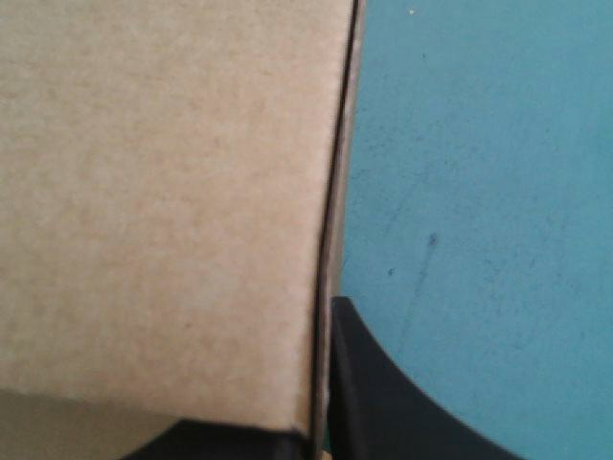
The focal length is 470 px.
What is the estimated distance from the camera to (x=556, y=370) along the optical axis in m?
0.31

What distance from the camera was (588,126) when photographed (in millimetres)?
350

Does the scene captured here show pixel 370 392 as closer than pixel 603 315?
Yes

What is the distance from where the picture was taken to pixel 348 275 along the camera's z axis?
32.3cm

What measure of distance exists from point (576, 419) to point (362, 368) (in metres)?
0.29

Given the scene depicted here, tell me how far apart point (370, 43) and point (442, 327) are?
217 millimetres

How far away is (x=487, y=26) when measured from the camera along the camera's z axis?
37.3cm

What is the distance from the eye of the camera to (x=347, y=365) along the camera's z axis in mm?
86

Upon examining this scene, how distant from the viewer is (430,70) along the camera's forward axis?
1.189 feet

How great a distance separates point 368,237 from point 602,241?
0.16m

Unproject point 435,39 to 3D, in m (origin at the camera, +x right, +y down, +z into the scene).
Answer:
(0.101, -0.130, 0.369)

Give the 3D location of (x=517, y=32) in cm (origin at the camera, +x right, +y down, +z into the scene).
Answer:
(16.5, -13.7, 37.1)

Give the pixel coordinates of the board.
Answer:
(163, 192)

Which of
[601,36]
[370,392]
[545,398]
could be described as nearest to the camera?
[370,392]

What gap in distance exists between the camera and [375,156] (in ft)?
1.13

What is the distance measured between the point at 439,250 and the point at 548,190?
9.1 cm

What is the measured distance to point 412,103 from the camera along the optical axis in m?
0.35

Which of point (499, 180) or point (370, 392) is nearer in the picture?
point (370, 392)
